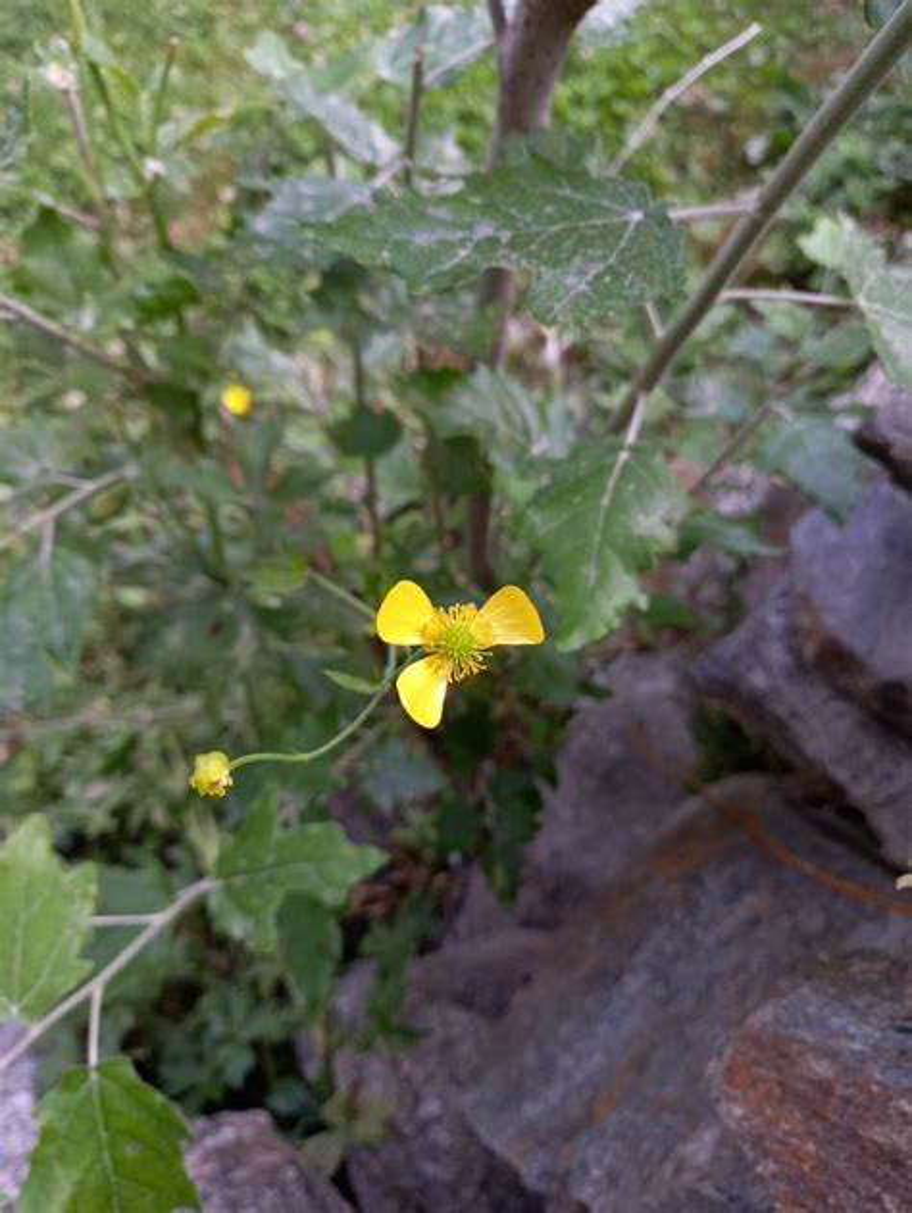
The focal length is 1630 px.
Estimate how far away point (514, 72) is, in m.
0.320
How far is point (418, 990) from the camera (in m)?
0.433
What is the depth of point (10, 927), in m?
0.296
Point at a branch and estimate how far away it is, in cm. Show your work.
Position in the image: (678, 95)
Edge pixels: (608, 166), (755, 22)
Apparent size = sqrt((755 - 608)^2 + (166 - 22)^2) = 206 px
Actual size: about 4.4 cm
Distance = focal length * actual size / apparent size = 1630 * 4.4 / 206 = 34.8 cm
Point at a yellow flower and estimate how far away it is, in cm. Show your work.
Position in the image: (451, 641)
Edge pixels: (397, 679), (533, 606)
Apparent size = sqrt((533 - 397)^2 + (679 - 606)^2) = 154 px
Actual size: about 2.5 cm
Distance = focal length * actual size / apparent size = 1630 * 2.5 / 154 = 26.5 cm
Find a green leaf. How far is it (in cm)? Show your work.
Position in the image: (530, 235)
Edge pixels: (322, 227), (680, 250)
Apparent size = sqrt((680 - 322)^2 + (250 - 227)^2) = 359 px
Actual size: about 6.0 cm
Distance = focal length * actual size / apparent size = 1630 * 6.0 / 359 = 27.2 cm
